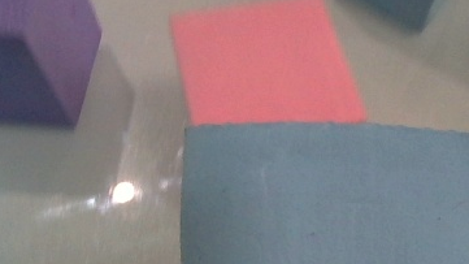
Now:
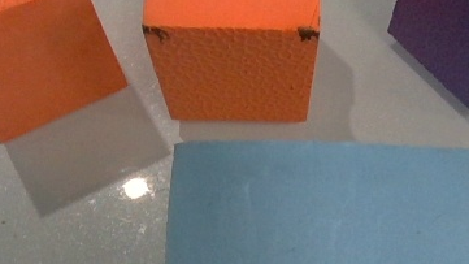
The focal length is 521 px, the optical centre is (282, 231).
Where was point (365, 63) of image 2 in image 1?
out of view
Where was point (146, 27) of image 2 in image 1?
out of view
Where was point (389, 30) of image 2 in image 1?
out of view
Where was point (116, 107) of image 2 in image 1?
out of view
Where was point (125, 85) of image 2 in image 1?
out of view
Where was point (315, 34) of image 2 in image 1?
out of view
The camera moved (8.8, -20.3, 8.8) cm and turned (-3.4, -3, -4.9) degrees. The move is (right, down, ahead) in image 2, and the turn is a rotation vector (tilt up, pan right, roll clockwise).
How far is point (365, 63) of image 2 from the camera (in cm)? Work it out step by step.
Match in image 1: out of view, so can't triangulate
Estimated depth ≈ 23.7 cm
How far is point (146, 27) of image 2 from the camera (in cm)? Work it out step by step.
Match in image 1: out of view, so can't triangulate
Estimated depth ≈ 16.4 cm
